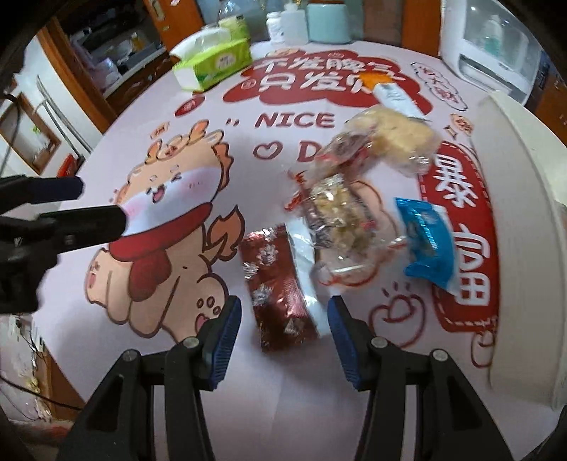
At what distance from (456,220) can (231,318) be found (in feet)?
0.645

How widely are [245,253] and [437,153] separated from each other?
0.226 meters

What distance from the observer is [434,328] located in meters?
0.121

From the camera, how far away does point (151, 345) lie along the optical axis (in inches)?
5.74

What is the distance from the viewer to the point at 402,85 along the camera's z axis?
0.802 ft

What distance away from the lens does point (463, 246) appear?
0.139 meters

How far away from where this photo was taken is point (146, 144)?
0.879ft

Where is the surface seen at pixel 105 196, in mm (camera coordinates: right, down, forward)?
(-270, -73, 239)

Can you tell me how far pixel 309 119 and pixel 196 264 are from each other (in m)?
0.198

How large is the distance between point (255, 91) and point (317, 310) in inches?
12.47

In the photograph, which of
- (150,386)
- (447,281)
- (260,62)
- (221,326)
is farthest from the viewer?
(260,62)

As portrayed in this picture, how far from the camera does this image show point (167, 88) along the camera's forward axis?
381 millimetres

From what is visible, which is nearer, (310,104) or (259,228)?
(259,228)

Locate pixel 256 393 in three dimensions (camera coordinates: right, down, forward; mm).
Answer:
(-19, 103, 124)

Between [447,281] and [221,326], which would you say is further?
[447,281]

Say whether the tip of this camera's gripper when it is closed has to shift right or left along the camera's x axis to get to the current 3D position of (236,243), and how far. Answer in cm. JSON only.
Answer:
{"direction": "left", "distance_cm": 3.9}

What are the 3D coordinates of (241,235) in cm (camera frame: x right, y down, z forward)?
(-3.5, -0.7, 17.3)

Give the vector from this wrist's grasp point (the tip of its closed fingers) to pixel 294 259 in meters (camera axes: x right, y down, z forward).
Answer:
(0.006, -0.026, 0.018)

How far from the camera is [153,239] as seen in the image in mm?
187

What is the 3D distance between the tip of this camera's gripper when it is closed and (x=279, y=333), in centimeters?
2.0

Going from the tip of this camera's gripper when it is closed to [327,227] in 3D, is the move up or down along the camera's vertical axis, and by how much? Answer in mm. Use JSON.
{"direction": "up", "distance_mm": 47}

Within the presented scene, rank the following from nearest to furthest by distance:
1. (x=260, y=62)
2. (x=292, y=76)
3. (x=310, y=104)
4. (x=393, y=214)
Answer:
(x=393, y=214) < (x=310, y=104) < (x=292, y=76) < (x=260, y=62)

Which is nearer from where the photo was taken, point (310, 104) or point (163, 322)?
point (163, 322)

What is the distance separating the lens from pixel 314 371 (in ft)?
0.411

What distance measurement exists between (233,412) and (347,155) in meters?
0.204

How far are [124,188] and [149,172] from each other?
1.83 inches

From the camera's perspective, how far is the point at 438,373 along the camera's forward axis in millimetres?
53
